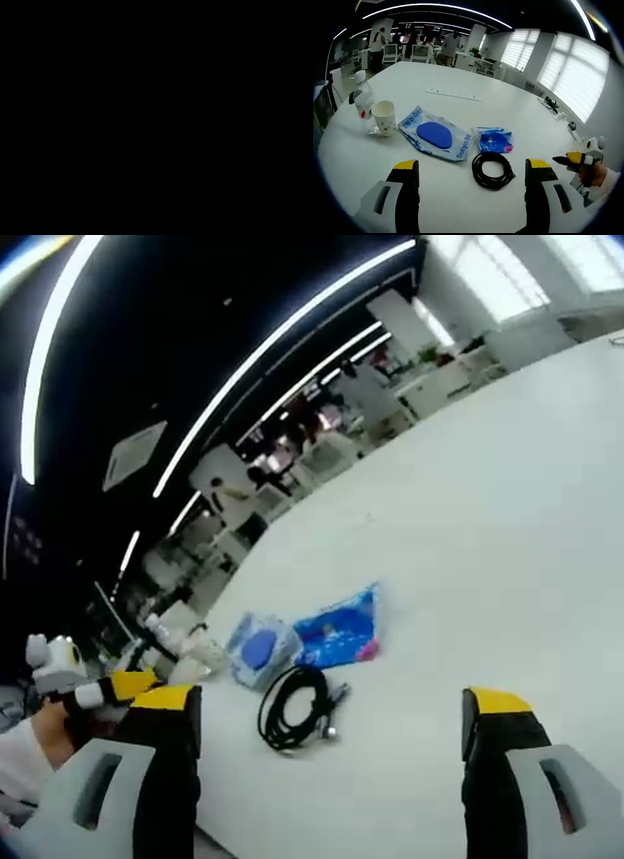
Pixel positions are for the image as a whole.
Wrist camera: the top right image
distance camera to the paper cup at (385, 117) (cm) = 17
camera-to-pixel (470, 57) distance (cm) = 282
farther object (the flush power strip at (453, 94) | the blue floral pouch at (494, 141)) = flush power strip
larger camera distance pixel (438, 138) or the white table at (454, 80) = white table at (454, 80)
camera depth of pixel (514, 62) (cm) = 331
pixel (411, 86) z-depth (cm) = 45
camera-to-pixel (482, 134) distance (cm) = 30
